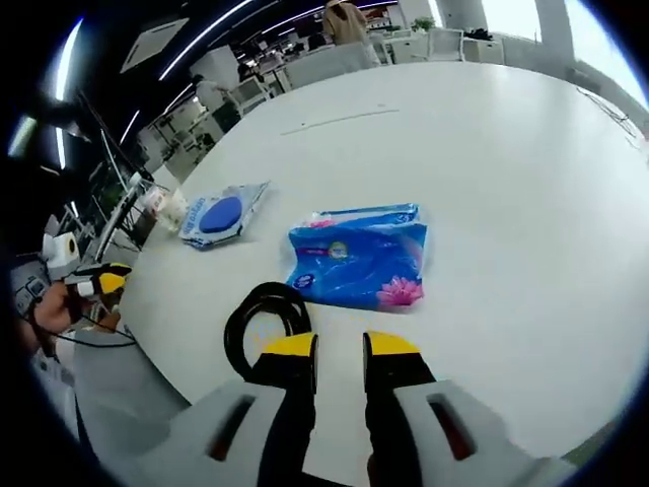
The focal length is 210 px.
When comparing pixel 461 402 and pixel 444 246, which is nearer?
pixel 461 402

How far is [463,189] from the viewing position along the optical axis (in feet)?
0.69

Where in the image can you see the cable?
(266,321)

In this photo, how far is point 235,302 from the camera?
228 millimetres

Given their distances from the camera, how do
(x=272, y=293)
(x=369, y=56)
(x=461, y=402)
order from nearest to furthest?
(x=461, y=402) → (x=272, y=293) → (x=369, y=56)

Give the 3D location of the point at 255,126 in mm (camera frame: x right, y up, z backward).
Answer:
(-290, 408, -670)

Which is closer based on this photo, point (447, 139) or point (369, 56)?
point (447, 139)

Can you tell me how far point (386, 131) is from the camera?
0.34 m

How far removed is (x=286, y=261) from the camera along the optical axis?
240mm

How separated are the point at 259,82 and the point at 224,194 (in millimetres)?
2838

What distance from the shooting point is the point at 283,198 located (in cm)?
31.4

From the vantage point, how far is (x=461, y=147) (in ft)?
0.83

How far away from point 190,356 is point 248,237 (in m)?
0.19

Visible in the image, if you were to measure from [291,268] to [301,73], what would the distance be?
117.4 cm

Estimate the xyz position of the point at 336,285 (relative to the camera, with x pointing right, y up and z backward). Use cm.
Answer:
(0.2, -4.2, -18.8)

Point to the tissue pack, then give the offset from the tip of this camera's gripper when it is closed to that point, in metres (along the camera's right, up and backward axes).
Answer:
(360,259), offset (0.012, 0.037, -0.062)

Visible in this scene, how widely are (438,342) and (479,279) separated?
0.07 meters

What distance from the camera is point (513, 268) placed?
14.3 centimetres

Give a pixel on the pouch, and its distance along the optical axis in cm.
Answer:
(218,215), 33.8 cm

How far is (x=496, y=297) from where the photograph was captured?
137 millimetres
